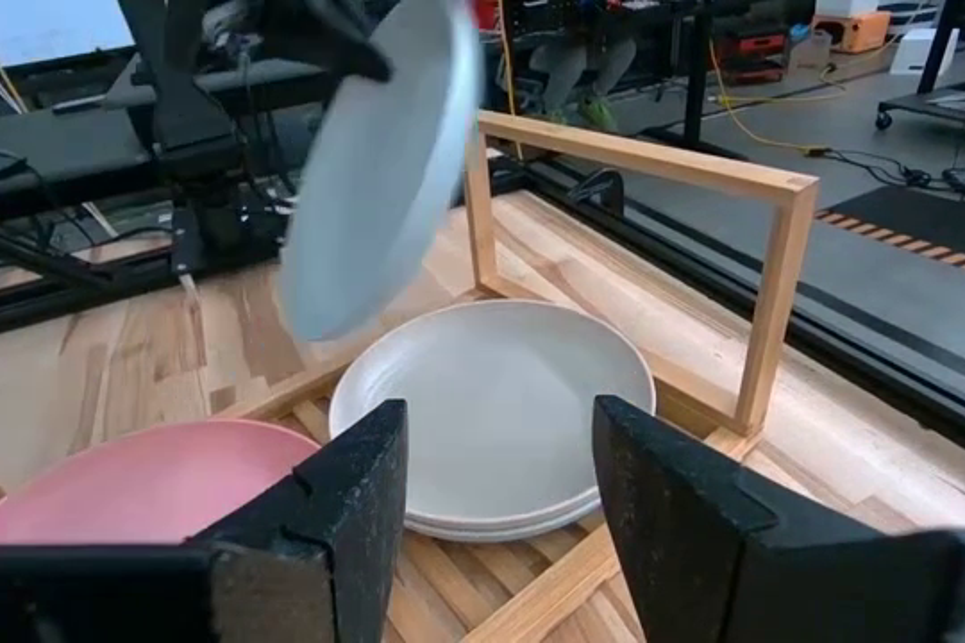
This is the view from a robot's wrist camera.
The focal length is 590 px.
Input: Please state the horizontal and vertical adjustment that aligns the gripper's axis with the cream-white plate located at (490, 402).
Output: 1.8 cm right; 13.4 cm down
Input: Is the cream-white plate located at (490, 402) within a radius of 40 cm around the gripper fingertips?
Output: yes
